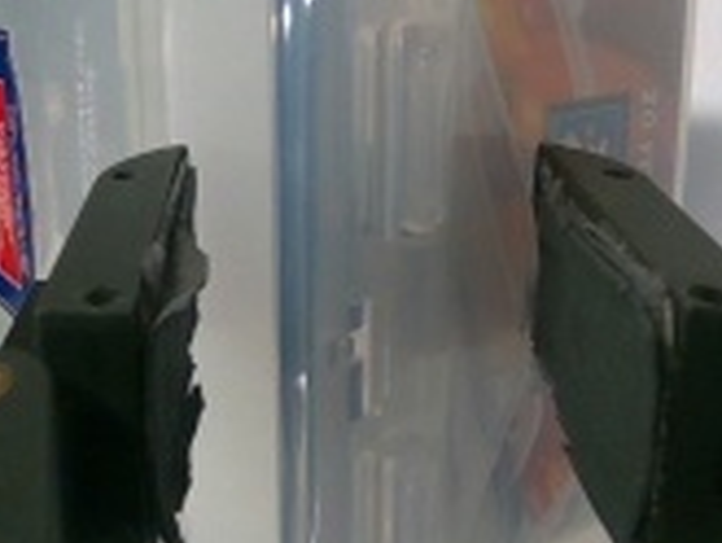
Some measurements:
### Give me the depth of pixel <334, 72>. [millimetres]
Pixel <334, 72> sits about 84mm away.

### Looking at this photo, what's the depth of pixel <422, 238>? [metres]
I'd estimate 0.094m.

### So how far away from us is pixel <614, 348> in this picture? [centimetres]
That's 8.5cm.

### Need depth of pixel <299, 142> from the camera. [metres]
Approximately 0.086m.

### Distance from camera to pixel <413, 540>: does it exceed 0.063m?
Yes.

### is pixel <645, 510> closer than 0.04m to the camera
No.

